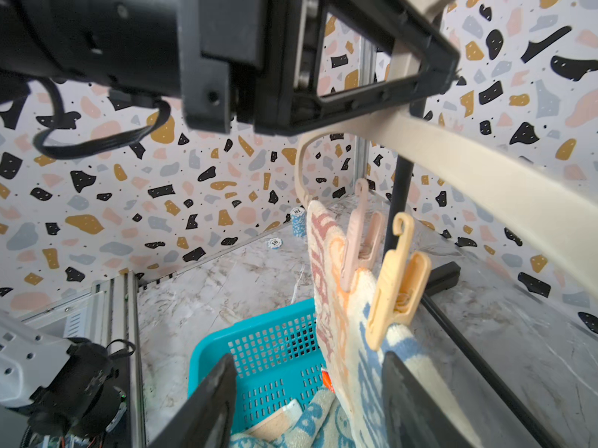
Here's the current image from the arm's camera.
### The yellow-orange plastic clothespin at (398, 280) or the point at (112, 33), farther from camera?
The yellow-orange plastic clothespin at (398, 280).

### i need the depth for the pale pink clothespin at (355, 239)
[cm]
The depth is 16.0 centimeters.

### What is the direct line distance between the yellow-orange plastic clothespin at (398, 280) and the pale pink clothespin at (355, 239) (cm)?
Roughly 4.7 centimeters in a straight line.

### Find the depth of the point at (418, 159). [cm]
About 10.6 centimeters from the camera.

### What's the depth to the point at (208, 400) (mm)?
Looks like 71 millimeters.

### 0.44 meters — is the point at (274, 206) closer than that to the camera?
no

